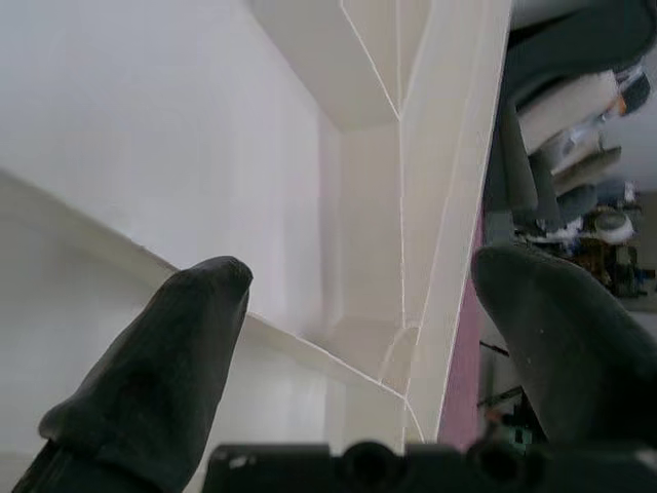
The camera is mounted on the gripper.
more distant of the surface at (266, 406) / the surface at (223, 314) = surface at (266, 406)
closer to camera (the surface at (151, 478) vs the surface at (523, 260)) = surface at (151, 478)
far object the surface at (489, 303) vs the surface at (447, 475) = surface at (489, 303)
